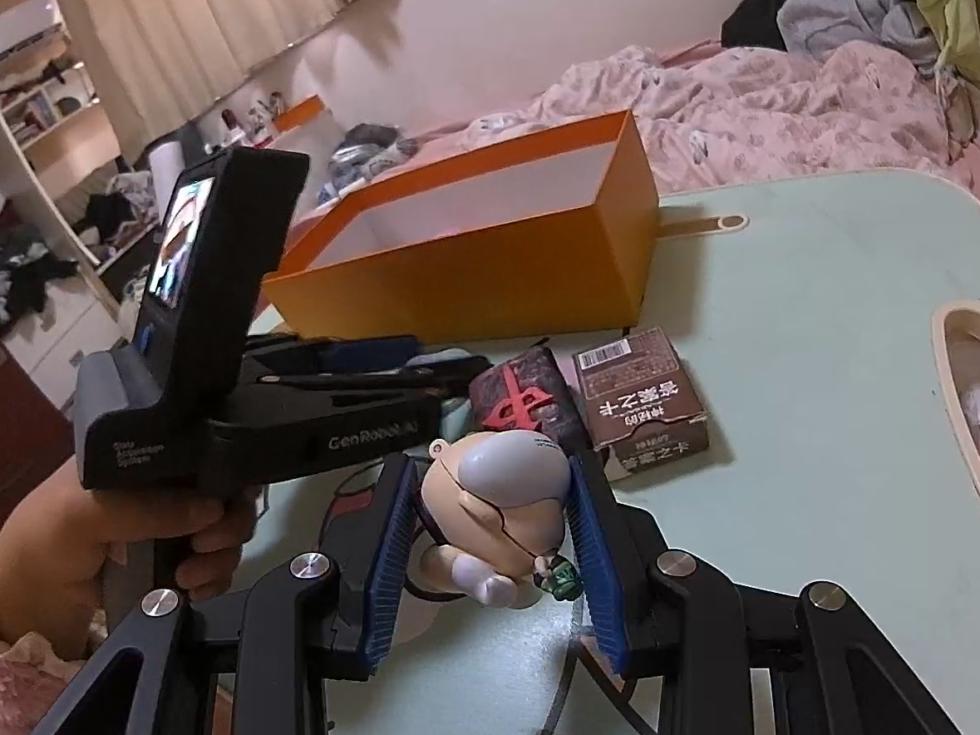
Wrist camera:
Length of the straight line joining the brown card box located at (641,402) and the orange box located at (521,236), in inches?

3.6 in

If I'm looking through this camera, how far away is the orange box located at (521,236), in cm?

21.8 cm

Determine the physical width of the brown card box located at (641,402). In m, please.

0.040 m

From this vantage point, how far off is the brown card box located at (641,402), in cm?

17.0 cm

